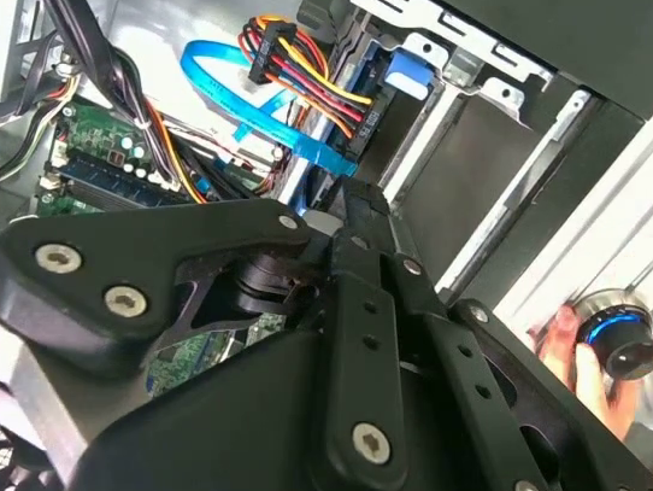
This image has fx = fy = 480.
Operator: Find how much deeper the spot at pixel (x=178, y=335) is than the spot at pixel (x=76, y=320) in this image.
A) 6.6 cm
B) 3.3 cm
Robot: B) 3.3 cm
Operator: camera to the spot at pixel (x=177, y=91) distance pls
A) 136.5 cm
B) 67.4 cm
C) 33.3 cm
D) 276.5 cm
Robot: C) 33.3 cm
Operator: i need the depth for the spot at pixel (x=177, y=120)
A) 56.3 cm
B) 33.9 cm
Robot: B) 33.9 cm
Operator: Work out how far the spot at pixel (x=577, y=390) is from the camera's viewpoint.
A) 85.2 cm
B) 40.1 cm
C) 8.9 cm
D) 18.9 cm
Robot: B) 40.1 cm
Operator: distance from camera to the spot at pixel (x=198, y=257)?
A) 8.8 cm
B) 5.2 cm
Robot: A) 8.8 cm
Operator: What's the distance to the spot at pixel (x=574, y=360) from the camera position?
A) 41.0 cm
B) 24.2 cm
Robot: A) 41.0 cm
